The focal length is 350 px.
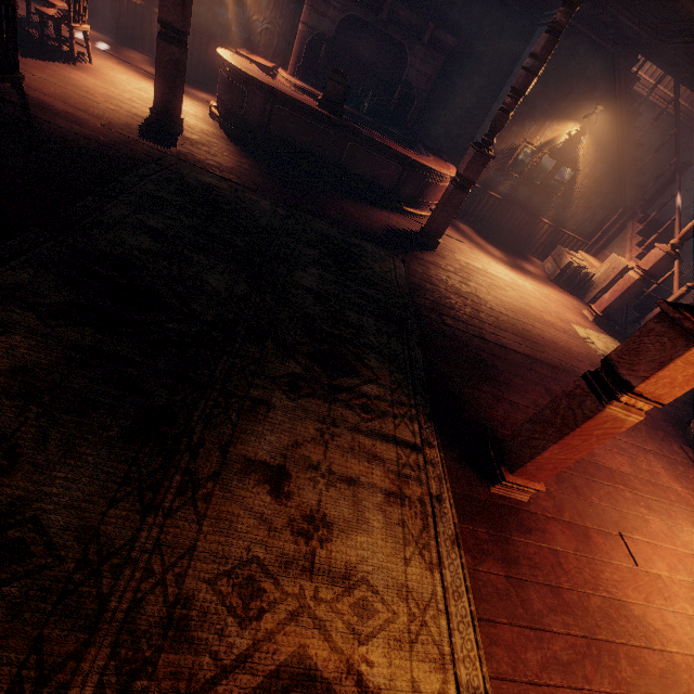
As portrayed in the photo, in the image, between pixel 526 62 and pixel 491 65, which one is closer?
pixel 526 62

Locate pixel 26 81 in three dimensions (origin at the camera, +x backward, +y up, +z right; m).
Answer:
(-4.40, 3.36, -4.06)

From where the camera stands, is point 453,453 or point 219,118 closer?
point 453,453

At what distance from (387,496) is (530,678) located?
3.72 feet

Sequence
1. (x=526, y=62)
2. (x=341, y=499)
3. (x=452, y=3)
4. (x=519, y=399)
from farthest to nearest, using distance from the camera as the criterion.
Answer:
(x=452, y=3) > (x=526, y=62) > (x=519, y=399) > (x=341, y=499)

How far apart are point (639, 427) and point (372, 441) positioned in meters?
4.09

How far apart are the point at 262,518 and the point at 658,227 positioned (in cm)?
1081

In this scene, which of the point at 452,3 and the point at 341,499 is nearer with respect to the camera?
the point at 341,499

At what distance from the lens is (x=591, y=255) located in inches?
353

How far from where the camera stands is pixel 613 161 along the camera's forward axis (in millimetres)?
7629

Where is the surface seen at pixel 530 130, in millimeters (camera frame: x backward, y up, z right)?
(-7320, 4564, 3877)

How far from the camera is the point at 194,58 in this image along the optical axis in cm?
771

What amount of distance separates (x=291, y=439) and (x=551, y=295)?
6.94 m

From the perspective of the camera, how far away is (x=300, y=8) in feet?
23.5

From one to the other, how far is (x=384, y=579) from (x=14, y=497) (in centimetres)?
177

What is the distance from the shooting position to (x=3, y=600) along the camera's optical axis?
4.17 ft

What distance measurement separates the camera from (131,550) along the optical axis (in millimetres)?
1518

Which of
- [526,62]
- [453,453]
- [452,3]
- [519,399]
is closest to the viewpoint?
[453,453]

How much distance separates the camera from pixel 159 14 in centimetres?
432

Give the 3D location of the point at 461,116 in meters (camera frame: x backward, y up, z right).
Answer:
(-8.27, 5.49, 2.73)

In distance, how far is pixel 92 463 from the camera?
1.69 m

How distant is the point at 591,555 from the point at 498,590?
1.04m

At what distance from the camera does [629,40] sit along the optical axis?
6.16 meters
